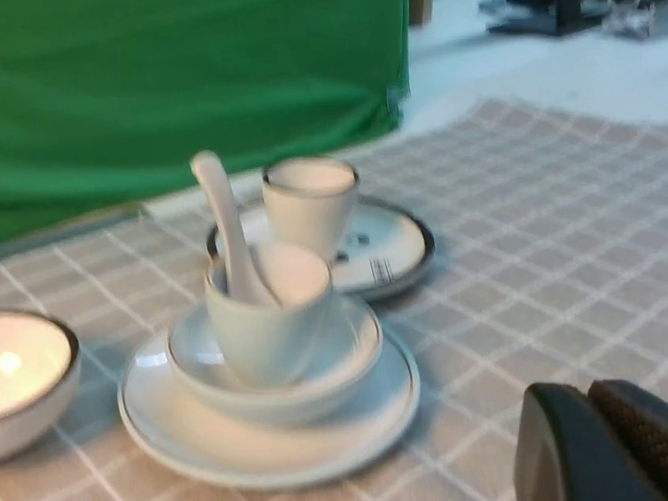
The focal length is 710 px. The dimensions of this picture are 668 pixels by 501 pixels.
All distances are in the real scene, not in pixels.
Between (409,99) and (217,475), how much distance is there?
0.78 m

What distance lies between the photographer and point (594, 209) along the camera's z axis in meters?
0.71

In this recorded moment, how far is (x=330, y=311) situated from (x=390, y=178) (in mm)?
347

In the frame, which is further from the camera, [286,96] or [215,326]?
[286,96]

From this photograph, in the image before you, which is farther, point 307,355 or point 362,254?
point 362,254

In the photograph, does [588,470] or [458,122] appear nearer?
[588,470]

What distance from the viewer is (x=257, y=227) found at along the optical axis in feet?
2.07

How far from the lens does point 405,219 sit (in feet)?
2.08

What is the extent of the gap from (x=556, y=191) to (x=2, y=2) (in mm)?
546

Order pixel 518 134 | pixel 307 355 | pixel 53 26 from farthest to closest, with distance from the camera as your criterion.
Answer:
1. pixel 518 134
2. pixel 53 26
3. pixel 307 355

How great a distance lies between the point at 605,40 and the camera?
4.737ft

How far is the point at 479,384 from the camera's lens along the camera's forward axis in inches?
18.13

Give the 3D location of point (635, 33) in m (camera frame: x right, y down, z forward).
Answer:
(0.610, -0.440, 1.488)

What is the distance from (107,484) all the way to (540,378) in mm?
272

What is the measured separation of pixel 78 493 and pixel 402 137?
0.63m

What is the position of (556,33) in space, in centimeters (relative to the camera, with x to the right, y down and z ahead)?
(45.3, -44.3, 148.8)

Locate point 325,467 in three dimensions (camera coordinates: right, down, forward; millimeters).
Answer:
(-5, 112, 368)

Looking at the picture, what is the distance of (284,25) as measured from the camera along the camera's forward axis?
76.8 cm

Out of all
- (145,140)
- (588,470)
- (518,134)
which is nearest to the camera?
(588,470)

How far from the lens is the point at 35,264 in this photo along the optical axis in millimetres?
586

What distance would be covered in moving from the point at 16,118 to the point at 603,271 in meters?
0.51

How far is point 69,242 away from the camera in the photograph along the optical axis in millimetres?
622

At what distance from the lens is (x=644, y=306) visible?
0.55 m
